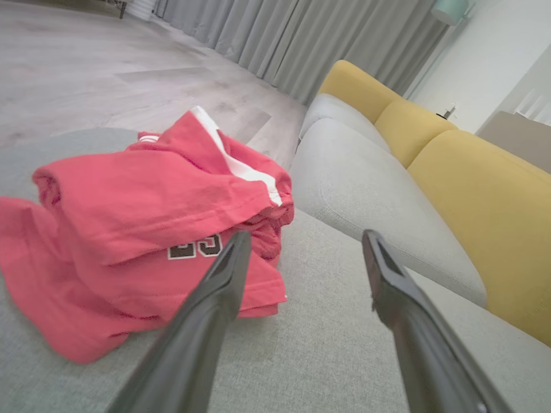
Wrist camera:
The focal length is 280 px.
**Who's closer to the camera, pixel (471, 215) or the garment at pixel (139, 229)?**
the garment at pixel (139, 229)

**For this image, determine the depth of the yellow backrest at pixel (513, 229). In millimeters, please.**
747 millimeters

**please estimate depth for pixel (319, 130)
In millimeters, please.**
1278 millimeters

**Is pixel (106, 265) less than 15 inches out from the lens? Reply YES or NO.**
YES

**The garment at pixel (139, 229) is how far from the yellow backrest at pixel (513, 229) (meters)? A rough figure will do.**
0.98 meters

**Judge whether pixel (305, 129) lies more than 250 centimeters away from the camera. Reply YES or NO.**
NO

